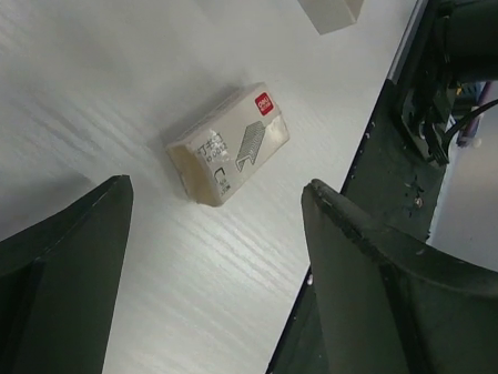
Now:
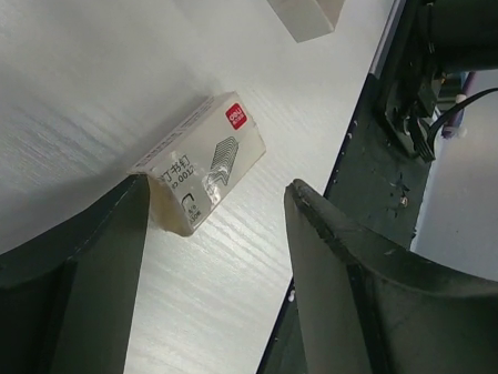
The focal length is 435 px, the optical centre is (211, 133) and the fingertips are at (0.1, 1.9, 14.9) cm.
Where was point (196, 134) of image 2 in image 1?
[229, 116]
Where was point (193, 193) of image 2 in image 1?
[224, 168]
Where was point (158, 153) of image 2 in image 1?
[194, 130]
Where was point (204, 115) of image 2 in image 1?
[236, 101]
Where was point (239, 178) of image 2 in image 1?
[264, 159]
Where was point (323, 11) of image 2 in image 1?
[346, 3]
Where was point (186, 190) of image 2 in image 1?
[219, 164]
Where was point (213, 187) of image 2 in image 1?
[242, 164]
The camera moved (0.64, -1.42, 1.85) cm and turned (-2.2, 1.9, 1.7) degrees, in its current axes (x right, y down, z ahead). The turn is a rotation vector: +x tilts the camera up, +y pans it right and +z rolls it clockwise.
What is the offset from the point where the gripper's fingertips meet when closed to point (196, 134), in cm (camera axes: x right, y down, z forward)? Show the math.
Match in image 1: (229, 116)
Lens distortion: small
Without the rotation = (229, 116) rotated by (2.2, -1.9, -1.7) degrees = (214, 99)
Shift in y = 99 - 134 = -35 px
Pixels from centre = 99 - 133 = -34 px
Depth = (focal length * move down - pixels from centre * move ahead) / shift = (435 * (-1.42) - (-34) * 1.85) / (-35) = (-617.7 - (-62.9)) / (-35) = -554.8 / (-35) = 15.9 cm
Right of the camera = (x - centre x) * depth / focal length = (196 - 211) * 15.9 / 435 = -0.5 cm
Down from the camera = (y - centre y) * depth / focal length = (134 - 133) * 15.9 / 435 = 0.0 cm
From the fingertips = (right, down, depth) - fingertips = (-0.5, 0.0, 15.9) - (0.1, 1.9, 14.9) = (-0.6, -1.9, 1.0) cm
If I closed now, would that point be between the fingertips? no
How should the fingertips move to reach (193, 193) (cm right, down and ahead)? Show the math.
Match in image 1: (224, 168)
Lens distortion: small
Without the rotation = (224, 168) rotated by (2.2, -1.9, -1.7) degrees = (210, 151)
Shift in y = 151 - 193 = -42 px
Pixels from centre = 151 - 133 = 18 px
Depth = (focal length * move down - pixels from centre * move ahead) / shift = (435 * (-1.42) - 18 * 1.85) / (-42) = (-617.7 - 33.3) / (-42) = -651 / (-42) = 15.5 cm
Right of the camera = (x - centre x) * depth / focal length = (193 - 211) * 15.5 / 435 = -0.6 cm
Down from the camera = (y - centre y) * depth / focal length = (193 - 133) * 15.5 / 435 = 2.1 cm
From the fingertips = (right, down, depth) - fingertips = (-0.6, 2.1, 15.5) - (0.1, 1.9, 14.9) = (-0.7, 0.2, 0.6) cm
If I closed now, would that point be between the fingertips? yes
